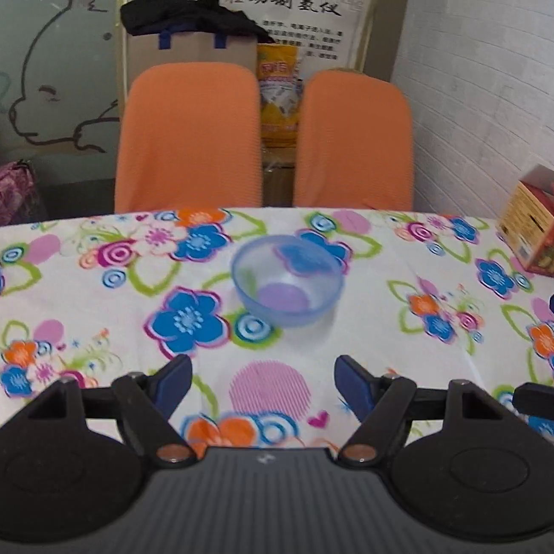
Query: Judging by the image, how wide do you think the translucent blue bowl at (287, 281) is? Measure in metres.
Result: 0.098 m.
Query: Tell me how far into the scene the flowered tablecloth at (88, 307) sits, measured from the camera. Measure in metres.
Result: 0.278 m.
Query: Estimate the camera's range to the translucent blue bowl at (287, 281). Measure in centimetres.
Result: 33.1 cm.
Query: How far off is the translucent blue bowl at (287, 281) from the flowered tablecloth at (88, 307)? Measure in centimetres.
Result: 20.7 cm.
